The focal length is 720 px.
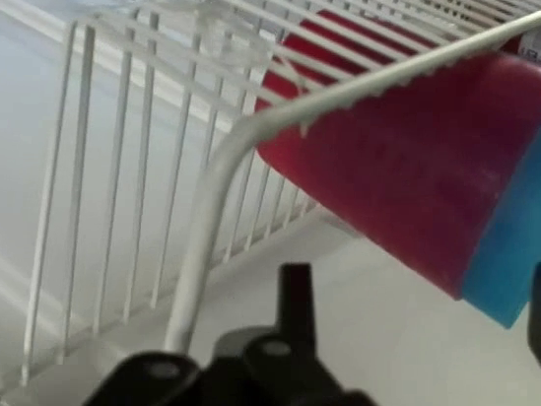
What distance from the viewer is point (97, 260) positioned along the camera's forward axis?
30.9cm

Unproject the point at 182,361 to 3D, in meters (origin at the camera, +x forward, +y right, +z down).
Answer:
(0.119, -0.014, 0.026)

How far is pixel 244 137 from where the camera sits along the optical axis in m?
0.14

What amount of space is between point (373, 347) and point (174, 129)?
178mm

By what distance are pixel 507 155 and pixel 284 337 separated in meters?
0.09

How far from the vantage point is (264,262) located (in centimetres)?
33.1

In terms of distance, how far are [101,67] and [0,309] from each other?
212 mm

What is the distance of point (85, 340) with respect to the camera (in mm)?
272

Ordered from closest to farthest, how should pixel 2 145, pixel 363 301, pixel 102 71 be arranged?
pixel 363 301 < pixel 2 145 < pixel 102 71

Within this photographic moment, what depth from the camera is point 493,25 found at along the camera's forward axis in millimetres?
268

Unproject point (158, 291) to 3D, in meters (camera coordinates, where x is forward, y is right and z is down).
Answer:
(0.299, -0.046, 0.037)

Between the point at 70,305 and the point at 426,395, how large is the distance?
0.14 meters

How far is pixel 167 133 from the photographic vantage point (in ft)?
1.32

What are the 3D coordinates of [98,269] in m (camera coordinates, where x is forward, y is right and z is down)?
(0.304, -0.072, 0.028)

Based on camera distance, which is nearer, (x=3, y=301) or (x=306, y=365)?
(x=306, y=365)

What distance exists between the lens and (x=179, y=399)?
10.9cm

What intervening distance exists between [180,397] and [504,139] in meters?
0.12

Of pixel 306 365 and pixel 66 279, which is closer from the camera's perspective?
pixel 306 365

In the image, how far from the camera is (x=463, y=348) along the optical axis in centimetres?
30.5

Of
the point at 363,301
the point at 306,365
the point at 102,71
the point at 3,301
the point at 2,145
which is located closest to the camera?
the point at 306,365

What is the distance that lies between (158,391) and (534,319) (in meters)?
0.09

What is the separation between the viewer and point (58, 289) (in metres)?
0.29

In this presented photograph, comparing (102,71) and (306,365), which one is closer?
(306,365)
